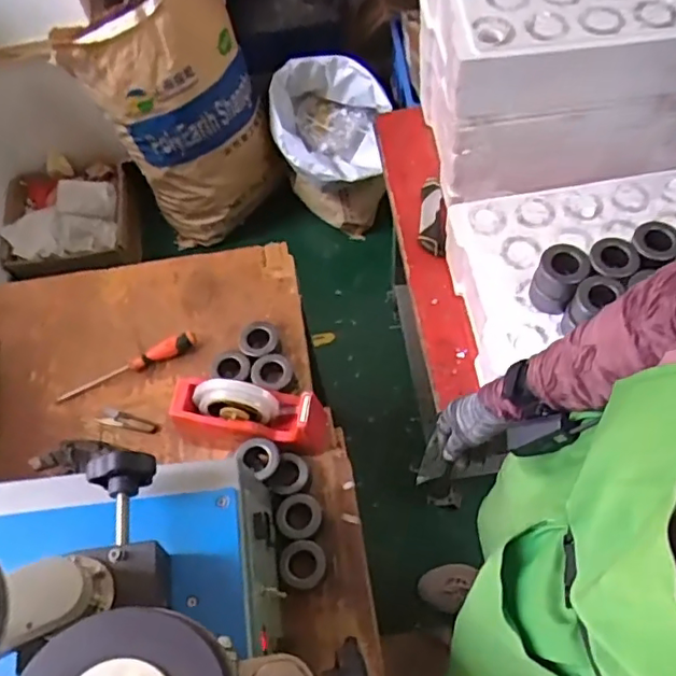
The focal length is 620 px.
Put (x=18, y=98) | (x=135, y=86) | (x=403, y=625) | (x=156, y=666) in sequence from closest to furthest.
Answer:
(x=156, y=666)
(x=403, y=625)
(x=135, y=86)
(x=18, y=98)

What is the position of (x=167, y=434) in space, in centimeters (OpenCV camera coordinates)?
(-24.4, 14.2, 90.6)

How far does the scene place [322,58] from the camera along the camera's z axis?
1650 mm

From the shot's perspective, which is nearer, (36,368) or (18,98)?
(36,368)

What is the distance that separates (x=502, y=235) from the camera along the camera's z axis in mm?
871

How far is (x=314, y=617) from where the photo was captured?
0.763 metres

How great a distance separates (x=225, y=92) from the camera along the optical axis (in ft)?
5.191

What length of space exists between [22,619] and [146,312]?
61.1 cm

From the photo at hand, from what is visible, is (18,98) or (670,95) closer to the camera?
(670,95)

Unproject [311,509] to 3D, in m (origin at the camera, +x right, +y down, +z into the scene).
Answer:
(-0.033, 0.228, 0.803)

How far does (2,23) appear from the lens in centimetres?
151.4

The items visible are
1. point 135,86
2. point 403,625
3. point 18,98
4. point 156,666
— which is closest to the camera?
point 156,666

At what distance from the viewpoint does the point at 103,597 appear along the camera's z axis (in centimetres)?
56.1

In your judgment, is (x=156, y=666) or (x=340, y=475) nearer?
(x=156, y=666)

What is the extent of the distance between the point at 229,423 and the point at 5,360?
1.393ft

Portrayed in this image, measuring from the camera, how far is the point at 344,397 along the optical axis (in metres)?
1.559

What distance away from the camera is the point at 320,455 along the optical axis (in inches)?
34.97

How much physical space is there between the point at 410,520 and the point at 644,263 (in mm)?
864

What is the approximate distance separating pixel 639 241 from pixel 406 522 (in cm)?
88.3

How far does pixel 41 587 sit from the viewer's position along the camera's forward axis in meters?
0.500

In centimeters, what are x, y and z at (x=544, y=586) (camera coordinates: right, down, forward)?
(16.8, 20.2, 47.4)

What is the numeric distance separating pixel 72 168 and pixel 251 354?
3.902 feet

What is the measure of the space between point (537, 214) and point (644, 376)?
1.947ft
